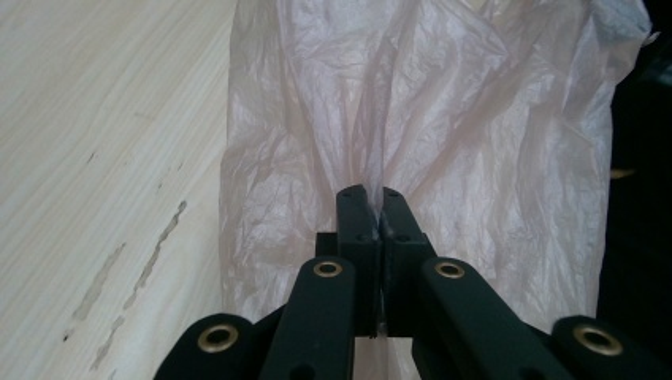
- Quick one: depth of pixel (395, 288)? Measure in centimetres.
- It's roughly 8.1 centimetres from the lens.
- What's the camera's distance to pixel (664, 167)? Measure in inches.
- It's 12.6 inches away.
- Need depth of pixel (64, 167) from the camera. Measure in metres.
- I'd estimate 0.243 metres.
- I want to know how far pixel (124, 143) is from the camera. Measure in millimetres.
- Maybe 253 millimetres.
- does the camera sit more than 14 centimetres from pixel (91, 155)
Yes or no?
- Yes
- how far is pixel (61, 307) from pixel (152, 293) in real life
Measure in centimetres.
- It comes to 5.3 centimetres.
